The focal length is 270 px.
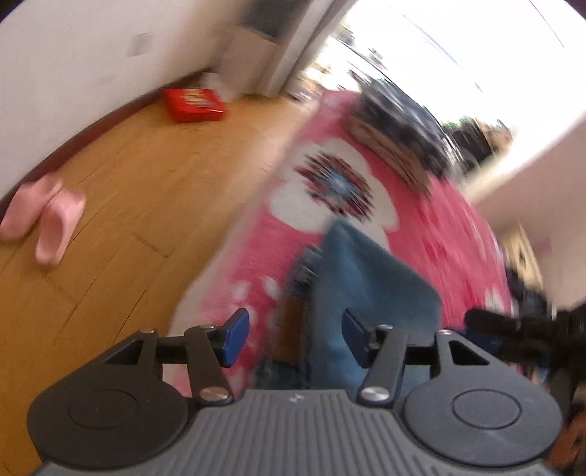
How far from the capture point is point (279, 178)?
39.2 cm

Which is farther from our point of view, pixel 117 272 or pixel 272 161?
pixel 272 161

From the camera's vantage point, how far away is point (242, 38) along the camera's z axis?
1.09 m

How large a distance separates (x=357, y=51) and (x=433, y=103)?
1013mm

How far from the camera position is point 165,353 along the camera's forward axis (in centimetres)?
8.7

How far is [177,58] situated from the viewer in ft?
2.91

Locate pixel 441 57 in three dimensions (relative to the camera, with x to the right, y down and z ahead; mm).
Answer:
(1424, -1866, 1874)

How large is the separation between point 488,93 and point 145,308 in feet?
10.31

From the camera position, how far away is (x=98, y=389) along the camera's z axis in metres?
0.05

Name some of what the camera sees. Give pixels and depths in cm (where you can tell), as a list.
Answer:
- blue jeans (366, 286)
- red box (194, 104): 100.8 cm

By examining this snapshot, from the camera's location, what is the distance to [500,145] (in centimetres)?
170.4

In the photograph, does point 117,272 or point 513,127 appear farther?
point 513,127

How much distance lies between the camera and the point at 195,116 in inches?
39.76

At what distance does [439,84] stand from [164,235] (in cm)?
275.2

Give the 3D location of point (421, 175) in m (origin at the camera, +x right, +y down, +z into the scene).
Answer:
(0.281, -0.164, 0.548)

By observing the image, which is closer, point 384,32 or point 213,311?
point 213,311

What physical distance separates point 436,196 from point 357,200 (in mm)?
373

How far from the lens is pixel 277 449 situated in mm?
45
